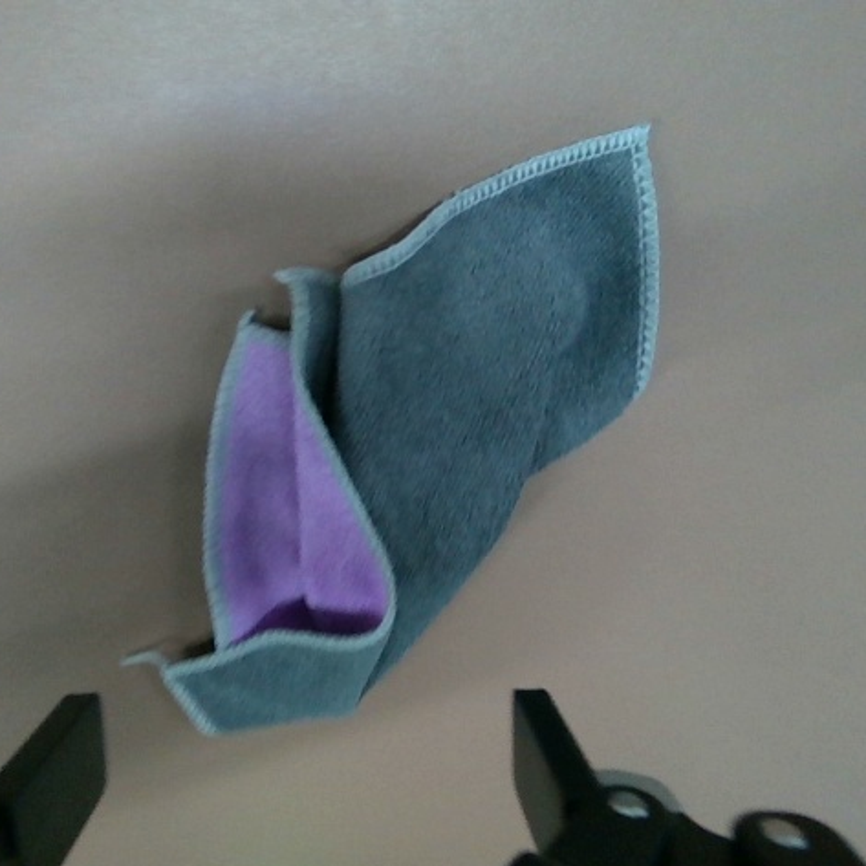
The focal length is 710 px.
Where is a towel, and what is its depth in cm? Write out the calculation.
Location: (383, 429)
Edge pixels: (158, 667), (643, 128)
Size in the image = √((643 - 158)² + (667 - 128)²) = 725 px
Real size ≈ 26.5 cm
Distance from the camera = focal length × real size / size in the image = 710 × 26.5 / 725 = 26.0 cm
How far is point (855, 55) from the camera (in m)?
0.22
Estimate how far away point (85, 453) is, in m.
0.26
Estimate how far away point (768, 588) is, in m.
0.30
